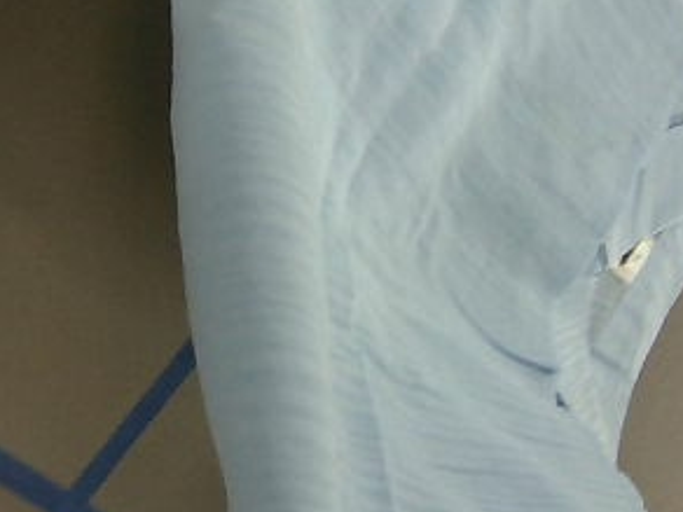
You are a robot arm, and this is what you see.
**Question:** Taking depth into account, what's the distance between the surface at [87, 99] and the surface at [45, 293]?
1: 3.5 cm
2: 6.4 cm
**Answer:** 2: 6.4 cm

**Question:** Which of the surface at [155, 17] and the surface at [485, 277] is the camera farther from?
1: the surface at [485, 277]
2: the surface at [155, 17]
**Answer:** 1: the surface at [485, 277]

**Question:** If you stretched a string from the surface at [576, 26] straight to the surface at [405, 71], how long would it be?
1: 17.1 cm
2: 5.0 cm
3: 9.2 cm
**Answer:** 3: 9.2 cm

**Question:** Depth-wise, which is further back, the surface at [45, 293] or the surface at [405, 71]?
1: the surface at [45, 293]
2: the surface at [405, 71]
**Answer:** 2: the surface at [405, 71]

**Question:** Seen from the camera, which is farther off, the surface at [87, 99] or the surface at [576, 26]?
1: the surface at [576, 26]
2: the surface at [87, 99]
**Answer:** 1: the surface at [576, 26]

